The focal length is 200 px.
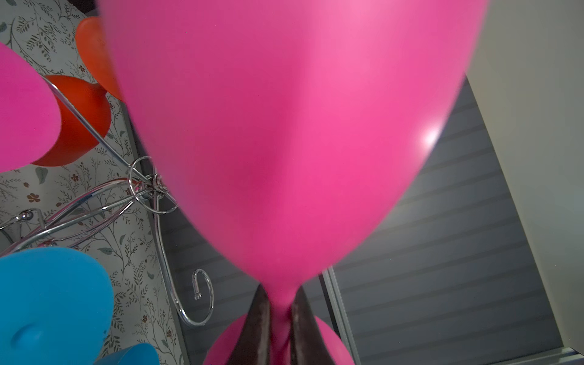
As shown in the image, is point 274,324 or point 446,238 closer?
point 274,324

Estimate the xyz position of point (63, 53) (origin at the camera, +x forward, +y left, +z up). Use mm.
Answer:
(489, 522, 280)

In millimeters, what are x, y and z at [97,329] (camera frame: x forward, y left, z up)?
(123, 110, -85)

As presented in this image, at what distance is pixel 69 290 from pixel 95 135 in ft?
0.508

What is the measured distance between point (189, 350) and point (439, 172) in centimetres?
84.1

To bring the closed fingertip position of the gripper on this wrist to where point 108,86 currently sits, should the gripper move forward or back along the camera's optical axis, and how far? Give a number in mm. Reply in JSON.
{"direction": "forward", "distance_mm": 80}

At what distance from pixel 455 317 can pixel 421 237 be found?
0.200 metres

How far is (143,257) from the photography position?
537mm

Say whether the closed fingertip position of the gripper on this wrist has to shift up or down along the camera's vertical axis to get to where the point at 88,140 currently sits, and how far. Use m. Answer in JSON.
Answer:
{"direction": "up", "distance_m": 0.092}

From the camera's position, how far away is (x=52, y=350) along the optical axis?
10.4 cm

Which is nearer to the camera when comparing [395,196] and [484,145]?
[395,196]

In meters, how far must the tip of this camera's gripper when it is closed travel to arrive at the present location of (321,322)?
0.025

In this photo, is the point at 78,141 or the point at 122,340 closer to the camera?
the point at 78,141

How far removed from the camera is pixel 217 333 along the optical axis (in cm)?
59.7

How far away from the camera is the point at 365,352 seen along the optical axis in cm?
54.0

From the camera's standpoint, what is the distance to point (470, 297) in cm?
51.0

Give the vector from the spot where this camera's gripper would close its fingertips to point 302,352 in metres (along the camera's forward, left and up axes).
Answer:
(-0.037, -0.007, 0.004)

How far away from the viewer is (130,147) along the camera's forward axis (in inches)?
23.79

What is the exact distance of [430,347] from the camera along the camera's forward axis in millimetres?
520

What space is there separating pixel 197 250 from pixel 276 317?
606mm

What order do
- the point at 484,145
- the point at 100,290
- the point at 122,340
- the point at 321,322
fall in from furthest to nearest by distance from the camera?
the point at 484,145 > the point at 122,340 > the point at 100,290 > the point at 321,322

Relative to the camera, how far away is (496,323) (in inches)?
19.78

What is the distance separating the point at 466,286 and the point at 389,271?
0.183 metres

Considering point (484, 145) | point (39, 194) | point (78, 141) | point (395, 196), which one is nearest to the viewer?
point (395, 196)

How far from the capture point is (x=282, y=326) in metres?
0.083

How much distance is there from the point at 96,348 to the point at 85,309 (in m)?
0.024

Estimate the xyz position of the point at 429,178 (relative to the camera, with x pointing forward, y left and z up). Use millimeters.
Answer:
(527, -385, 0)
